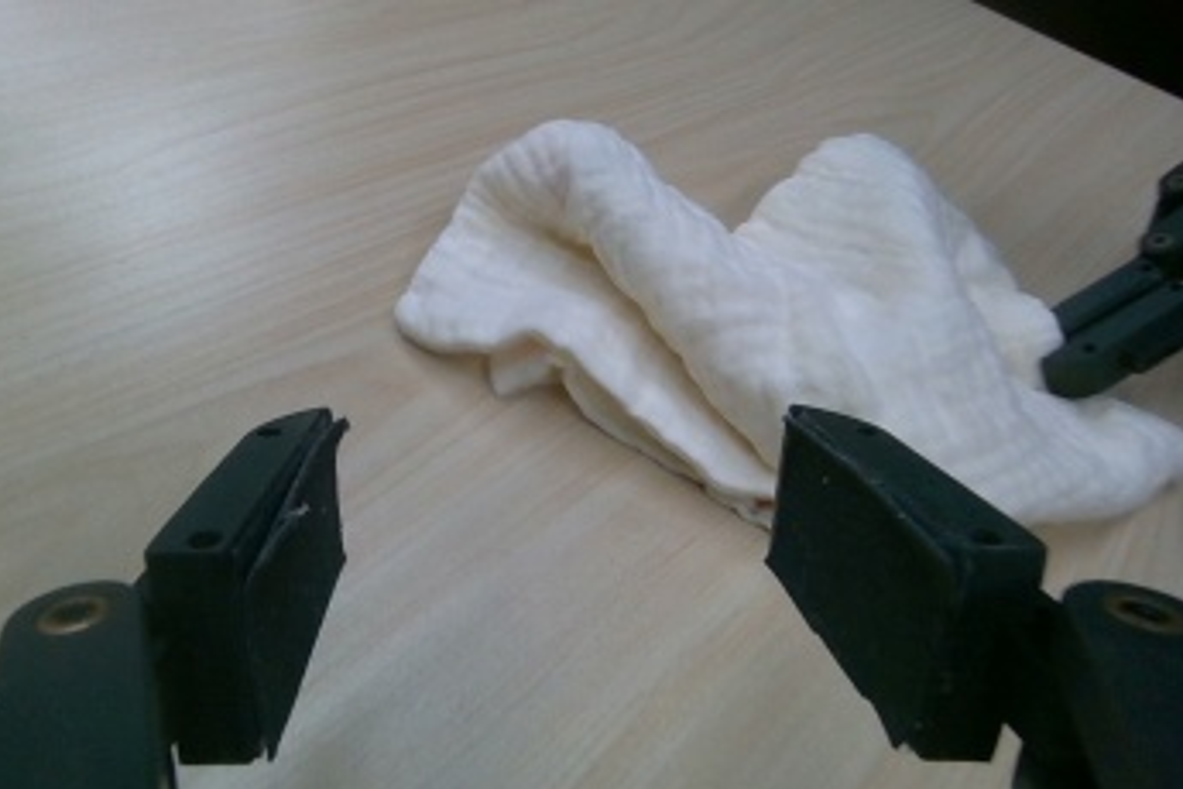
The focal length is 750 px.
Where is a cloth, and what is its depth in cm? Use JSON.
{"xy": [790, 293], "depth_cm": 19.6}
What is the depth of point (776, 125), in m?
0.32
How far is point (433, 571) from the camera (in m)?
0.17
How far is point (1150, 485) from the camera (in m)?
0.20
